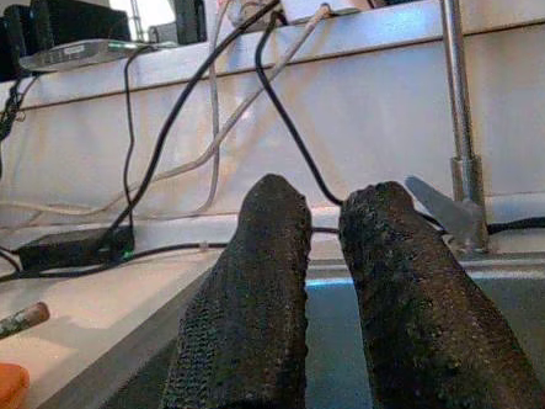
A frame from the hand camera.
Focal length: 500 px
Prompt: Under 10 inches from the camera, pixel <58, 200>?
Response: Nope

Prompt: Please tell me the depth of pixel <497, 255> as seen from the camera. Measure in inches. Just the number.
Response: 17.1

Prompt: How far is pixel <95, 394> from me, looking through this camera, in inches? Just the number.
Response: 13.4

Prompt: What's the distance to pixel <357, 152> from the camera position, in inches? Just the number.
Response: 20.7

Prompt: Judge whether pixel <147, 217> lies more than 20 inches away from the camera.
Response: Yep

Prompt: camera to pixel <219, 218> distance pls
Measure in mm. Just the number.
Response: 598

